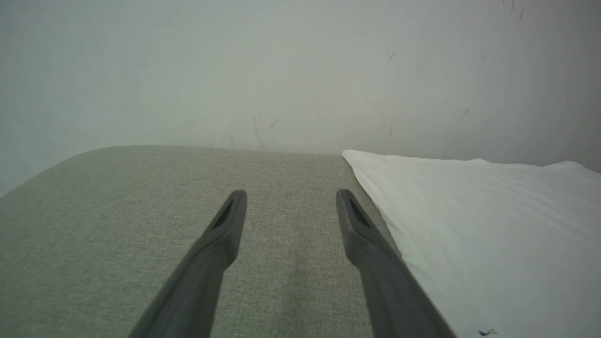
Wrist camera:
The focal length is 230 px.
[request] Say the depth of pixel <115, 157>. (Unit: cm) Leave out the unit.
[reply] 32.4
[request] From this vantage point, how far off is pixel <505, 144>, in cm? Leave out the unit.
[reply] 43.7
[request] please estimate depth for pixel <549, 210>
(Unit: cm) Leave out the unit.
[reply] 21.9
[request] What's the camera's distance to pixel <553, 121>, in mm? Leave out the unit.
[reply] 401
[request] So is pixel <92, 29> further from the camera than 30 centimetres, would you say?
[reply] yes
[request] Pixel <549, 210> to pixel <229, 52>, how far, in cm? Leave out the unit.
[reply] 47.9
